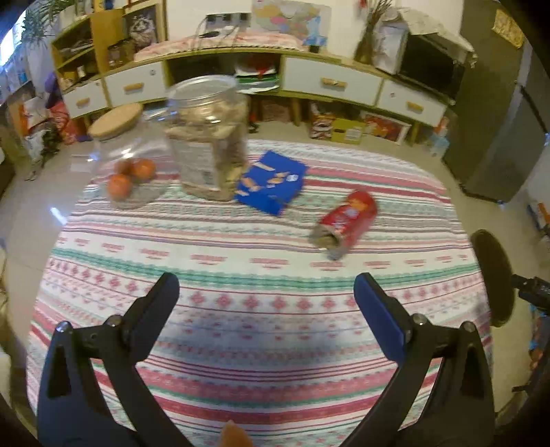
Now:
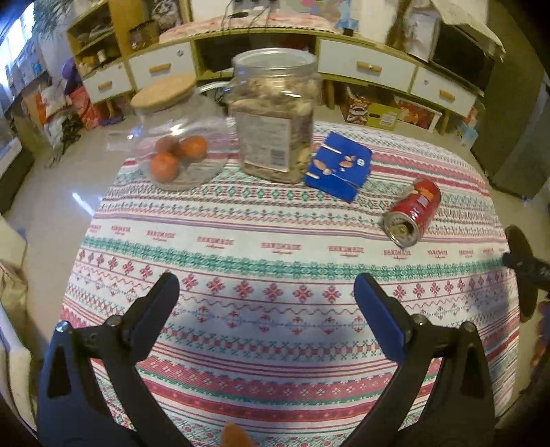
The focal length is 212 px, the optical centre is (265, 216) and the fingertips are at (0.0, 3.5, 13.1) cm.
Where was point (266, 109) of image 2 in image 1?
[191, 135]
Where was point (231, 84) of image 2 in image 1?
[166, 113]
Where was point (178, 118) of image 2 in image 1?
[129, 143]
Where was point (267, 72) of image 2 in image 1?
[193, 102]
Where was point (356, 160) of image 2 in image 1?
[288, 176]
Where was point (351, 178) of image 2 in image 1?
[280, 194]
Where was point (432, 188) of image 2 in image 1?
[366, 198]
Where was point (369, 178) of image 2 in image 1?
[304, 193]
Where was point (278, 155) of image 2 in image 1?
[207, 175]
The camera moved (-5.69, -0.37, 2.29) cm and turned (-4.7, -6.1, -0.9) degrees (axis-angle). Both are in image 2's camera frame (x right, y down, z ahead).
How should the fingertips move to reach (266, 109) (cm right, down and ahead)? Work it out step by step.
Match in image 1: (191, 135)
Lens distortion: too large to triangulate
Depth ≈ 18.2 cm
Right of the camera ≈ 0.1 cm
Down from the camera ≈ -10.1 cm
Offset = (right, down, depth) − fingertips = (0.1, -10.1, 18.2) − (0.0, 3.5, 13.1) = (0.1, -13.6, 5.1) cm
Is that point where the fingertips would close? no
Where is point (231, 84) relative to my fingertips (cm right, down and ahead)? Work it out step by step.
Match in image 1: (166, 113)
Lens distortion: too large to triangulate
Depth ≈ 18.4 cm
Right of the camera ≈ -3.5 cm
Down from the camera ≈ -13.5 cm
Offset = (right, down, depth) − fingertips = (-3.5, -13.5, 18.4) − (0.0, 3.5, 13.1) = (-3.5, -17.0, 5.3) cm
Is that point where the fingertips would close? no
